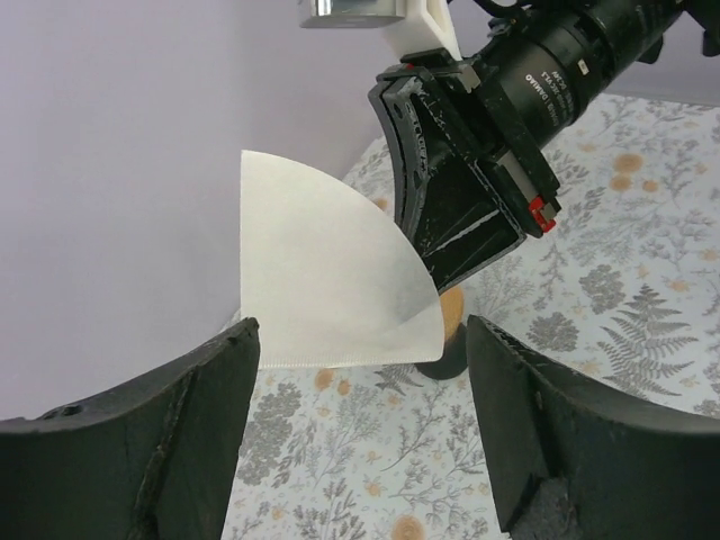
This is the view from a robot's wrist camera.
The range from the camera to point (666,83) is 71.9 centimetres.
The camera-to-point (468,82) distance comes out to 18.0 centimetres.
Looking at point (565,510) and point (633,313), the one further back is point (633,313).
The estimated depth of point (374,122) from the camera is 93.0 centimetres.
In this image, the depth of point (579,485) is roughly 7.2 centimetres.
